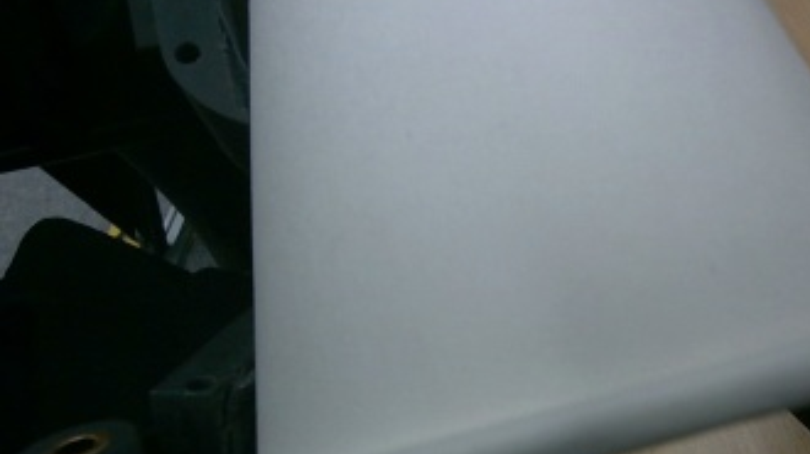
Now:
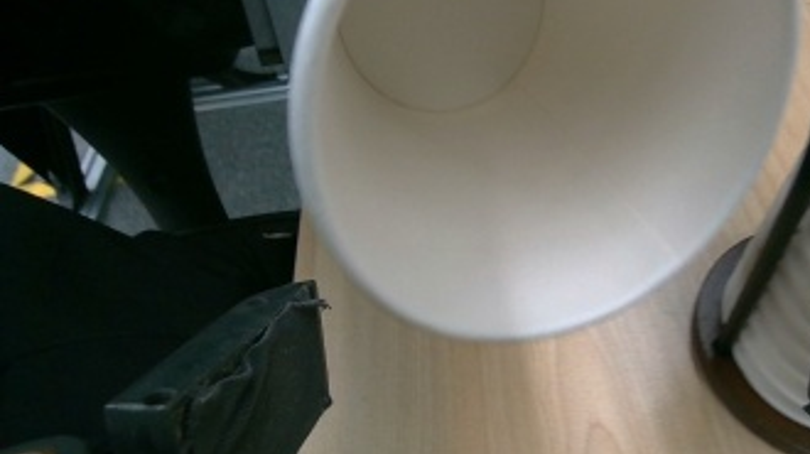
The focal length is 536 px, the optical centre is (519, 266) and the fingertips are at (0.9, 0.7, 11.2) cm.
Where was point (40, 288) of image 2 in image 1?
[87, 322]
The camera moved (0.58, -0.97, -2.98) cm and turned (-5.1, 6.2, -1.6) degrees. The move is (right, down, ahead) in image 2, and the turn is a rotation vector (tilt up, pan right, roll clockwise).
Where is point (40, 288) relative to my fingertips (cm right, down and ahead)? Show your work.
In image 1: (87, 322)
Lens distortion: small
Corrected for the turn = (87, 322) rotated by (5.1, -6.2, 1.6) degrees = (-17, 263)
Shift in x = -17 − 40 = -57 px
Pixels from centre = -17 − 519 = -536 px
Depth = (focal length × move right − pixels from centre × move ahead) / shift = (536 × 0.58 − (-536) × (-2.98)) / (-57) = (310.88 − 1597.28) / (-57) = -1286.4 / (-57) = 22.6 cm
Right of the camera ≈ -20.4 cm
Down from the camera ≈ 0.9 cm
Offset = (right, down, depth) − fingertips = (-20.4, 0.9, 22.6) − (0.9, 0.7, 11.2) = (-21.3, 0.2, 11.4) cm
Between the fingers? no
